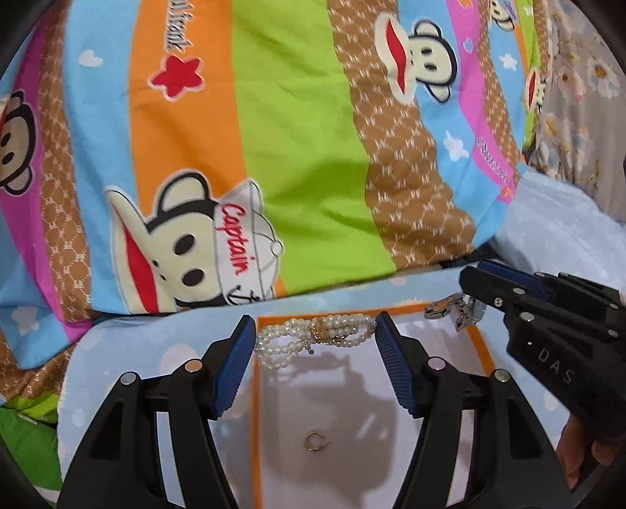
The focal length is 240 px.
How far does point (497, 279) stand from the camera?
109mm

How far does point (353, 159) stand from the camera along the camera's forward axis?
0.280m

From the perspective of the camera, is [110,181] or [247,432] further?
[110,181]

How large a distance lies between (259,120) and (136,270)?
23.0 cm

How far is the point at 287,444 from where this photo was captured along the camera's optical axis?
143 mm

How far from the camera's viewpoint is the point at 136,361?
0.183m

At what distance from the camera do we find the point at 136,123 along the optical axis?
185 millimetres

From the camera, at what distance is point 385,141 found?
29.3 cm

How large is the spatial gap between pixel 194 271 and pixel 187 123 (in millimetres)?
168

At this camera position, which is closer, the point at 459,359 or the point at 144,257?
the point at 459,359

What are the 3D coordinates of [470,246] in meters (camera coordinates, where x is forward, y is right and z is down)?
(0.307, 0.238, -0.012)

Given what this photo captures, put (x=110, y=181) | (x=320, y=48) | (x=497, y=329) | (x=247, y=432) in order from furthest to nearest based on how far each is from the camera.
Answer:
1. (x=320, y=48)
2. (x=497, y=329)
3. (x=110, y=181)
4. (x=247, y=432)

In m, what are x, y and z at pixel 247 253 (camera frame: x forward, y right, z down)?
(0.276, -0.077, -0.001)

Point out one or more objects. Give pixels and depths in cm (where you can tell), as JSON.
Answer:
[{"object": "orange-rimmed white box", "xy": [479, 345], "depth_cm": 18.3}, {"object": "watch", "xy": [454, 311]}, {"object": "white pearl bracelet", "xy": [313, 336]}, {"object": "small gold ring", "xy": [315, 441]}, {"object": "large striped cartoon-monkey quilt", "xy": [273, 156], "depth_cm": 25.9}]

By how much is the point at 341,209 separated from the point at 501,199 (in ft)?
1.061

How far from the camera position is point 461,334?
0.211 m

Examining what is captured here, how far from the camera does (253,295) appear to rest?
0.265m

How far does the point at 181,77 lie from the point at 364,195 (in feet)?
0.928
